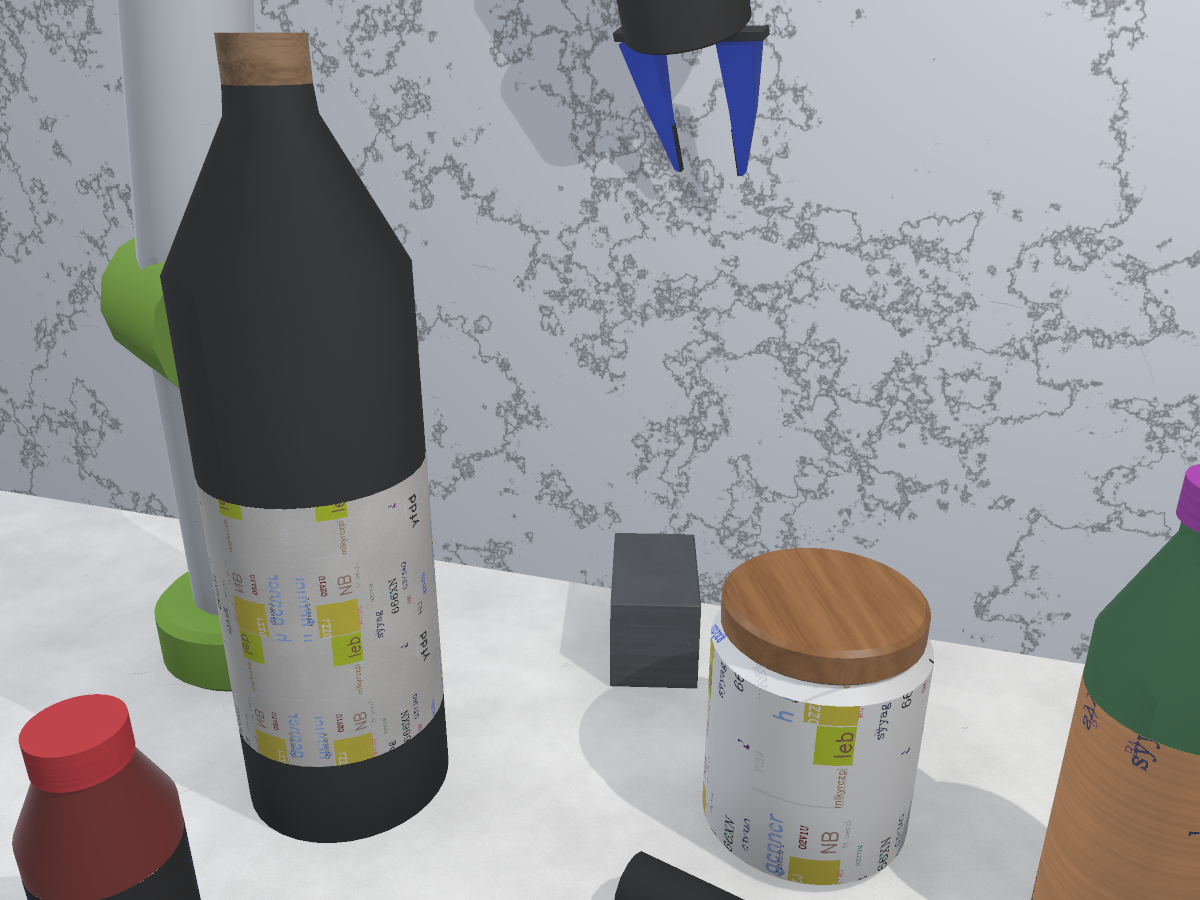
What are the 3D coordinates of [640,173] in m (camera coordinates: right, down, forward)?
(0.029, -0.199, 0.714)

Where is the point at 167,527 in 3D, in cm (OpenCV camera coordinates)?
(-29.4, 5.3, 67.5)

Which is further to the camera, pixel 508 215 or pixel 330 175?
pixel 508 215

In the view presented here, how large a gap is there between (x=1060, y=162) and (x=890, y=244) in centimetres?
11.4

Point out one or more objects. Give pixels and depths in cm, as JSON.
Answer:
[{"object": "jar", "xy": [815, 713], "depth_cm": 35.5}, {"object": "box", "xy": [654, 611], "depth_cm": 49.3}]

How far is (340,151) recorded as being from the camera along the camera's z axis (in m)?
0.35

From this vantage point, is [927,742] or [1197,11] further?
[1197,11]

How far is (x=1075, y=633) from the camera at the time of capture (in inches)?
29.41

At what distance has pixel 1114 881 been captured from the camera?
1.063ft

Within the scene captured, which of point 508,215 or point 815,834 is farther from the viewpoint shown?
point 508,215

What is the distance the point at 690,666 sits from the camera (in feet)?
1.66

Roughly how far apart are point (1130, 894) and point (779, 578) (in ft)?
0.51

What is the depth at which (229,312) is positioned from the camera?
0.33 meters

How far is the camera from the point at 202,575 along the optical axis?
1.648 feet

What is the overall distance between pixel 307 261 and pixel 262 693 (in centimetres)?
17.3

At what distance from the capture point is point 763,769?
374mm

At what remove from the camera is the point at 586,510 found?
833 mm

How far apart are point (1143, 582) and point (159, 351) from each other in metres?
0.39
